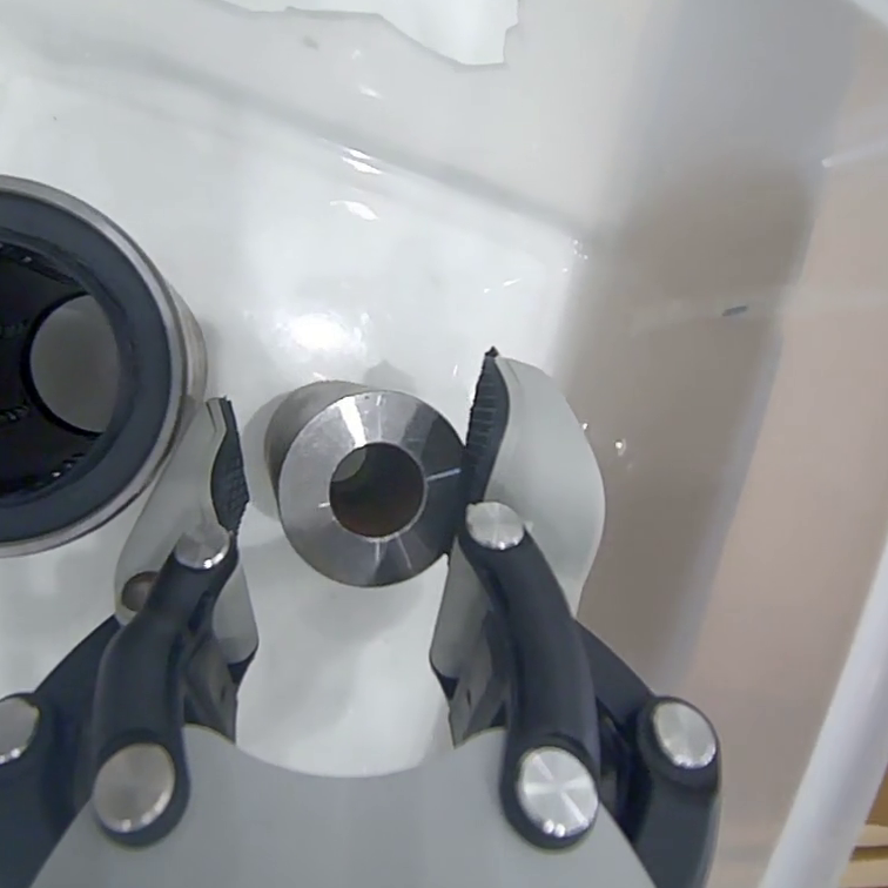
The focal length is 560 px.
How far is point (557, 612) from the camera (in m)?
0.076
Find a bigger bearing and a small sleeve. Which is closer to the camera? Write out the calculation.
Bigger bearing: at (145, 356), depth: about 7.8 cm
Small sleeve: at (390, 435), depth: about 10.5 cm
Compare the depths: 7.8 < 10.5
Answer: bigger bearing
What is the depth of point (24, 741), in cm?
6.7
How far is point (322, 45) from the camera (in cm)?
11.5
